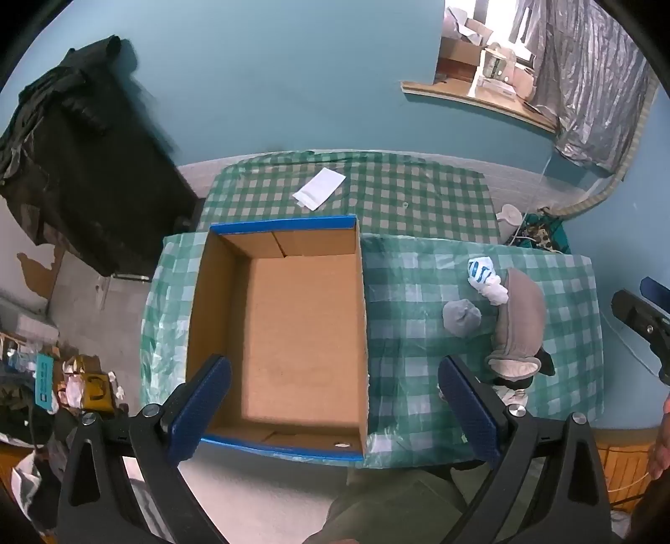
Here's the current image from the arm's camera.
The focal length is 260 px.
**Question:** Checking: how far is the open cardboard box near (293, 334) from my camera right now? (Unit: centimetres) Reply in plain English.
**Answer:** Along the camera's viewing axis, the open cardboard box near (293, 334) is 39.6 centimetres out.

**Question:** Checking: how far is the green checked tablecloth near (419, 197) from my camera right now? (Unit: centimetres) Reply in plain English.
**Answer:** Along the camera's viewing axis, the green checked tablecloth near (419, 197) is 88.9 centimetres out.

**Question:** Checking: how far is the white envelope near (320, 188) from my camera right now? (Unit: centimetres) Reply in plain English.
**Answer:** Along the camera's viewing axis, the white envelope near (320, 188) is 92.0 centimetres out.

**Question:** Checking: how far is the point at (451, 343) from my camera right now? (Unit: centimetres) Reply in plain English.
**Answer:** Along the camera's viewing axis, the point at (451, 343) is 37.5 centimetres out.

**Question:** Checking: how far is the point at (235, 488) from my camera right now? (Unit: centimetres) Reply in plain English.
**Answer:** Along the camera's viewing axis, the point at (235, 488) is 53.3 centimetres out.

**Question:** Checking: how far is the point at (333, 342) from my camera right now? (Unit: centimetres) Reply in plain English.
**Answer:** Along the camera's viewing axis, the point at (333, 342) is 38.8 centimetres out.

